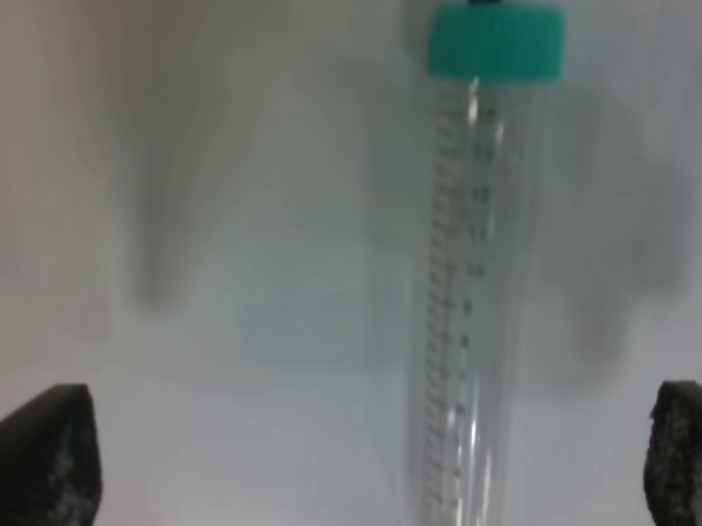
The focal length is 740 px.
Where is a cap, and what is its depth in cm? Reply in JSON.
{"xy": [496, 40], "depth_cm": 10.8}
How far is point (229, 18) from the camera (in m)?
0.12
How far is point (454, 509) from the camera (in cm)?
14.3
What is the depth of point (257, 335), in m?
0.14
